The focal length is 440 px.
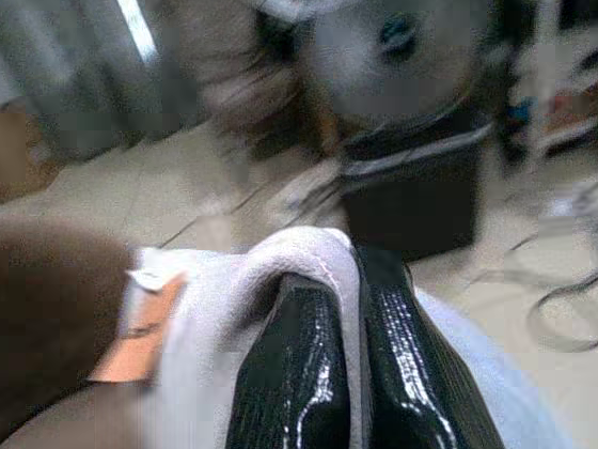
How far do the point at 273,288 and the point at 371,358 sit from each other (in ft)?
0.097

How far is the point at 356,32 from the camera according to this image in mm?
984

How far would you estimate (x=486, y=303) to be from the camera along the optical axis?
40.87 inches

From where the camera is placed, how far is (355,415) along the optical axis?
0.214 feet

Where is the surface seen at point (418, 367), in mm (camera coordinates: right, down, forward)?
(17, 20, 60)

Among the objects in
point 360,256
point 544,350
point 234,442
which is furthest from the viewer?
point 544,350

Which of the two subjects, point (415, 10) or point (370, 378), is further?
point (415, 10)

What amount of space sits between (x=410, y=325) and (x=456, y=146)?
1067 mm

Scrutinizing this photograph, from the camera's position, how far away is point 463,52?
3.288ft

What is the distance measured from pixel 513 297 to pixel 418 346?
109.9 centimetres

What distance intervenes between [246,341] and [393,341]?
0.138ft

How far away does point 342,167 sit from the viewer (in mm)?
1109

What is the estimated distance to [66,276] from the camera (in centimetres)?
62.5

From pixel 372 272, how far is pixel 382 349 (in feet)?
0.059

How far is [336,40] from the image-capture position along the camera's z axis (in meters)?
0.994

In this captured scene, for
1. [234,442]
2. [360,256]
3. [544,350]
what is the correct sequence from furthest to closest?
[544,350] > [360,256] > [234,442]

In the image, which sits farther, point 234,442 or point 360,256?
point 360,256

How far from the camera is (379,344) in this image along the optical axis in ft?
0.211

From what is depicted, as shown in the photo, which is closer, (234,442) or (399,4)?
(234,442)

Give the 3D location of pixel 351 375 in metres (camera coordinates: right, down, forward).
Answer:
(0.008, 0.024, 0.068)

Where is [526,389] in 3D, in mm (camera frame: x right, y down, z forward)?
(48, 35, 90)

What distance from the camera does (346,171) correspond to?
1090 millimetres

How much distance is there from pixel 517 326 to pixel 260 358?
1.056 m
